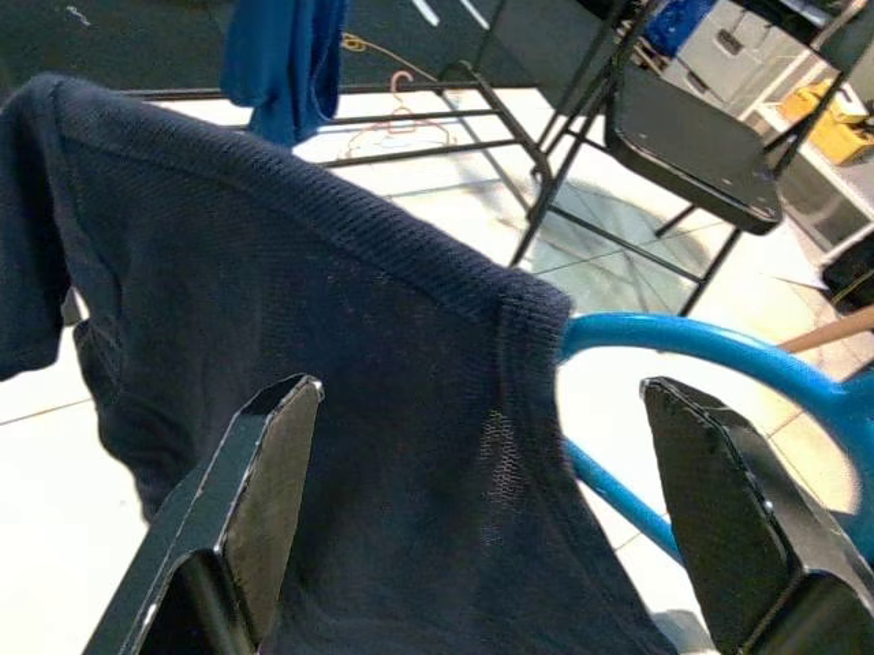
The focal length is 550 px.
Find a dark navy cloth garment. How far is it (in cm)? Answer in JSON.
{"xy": [283, 41], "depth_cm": 74.0}
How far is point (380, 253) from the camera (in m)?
0.100
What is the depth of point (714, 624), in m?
0.079
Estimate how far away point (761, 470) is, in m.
0.076
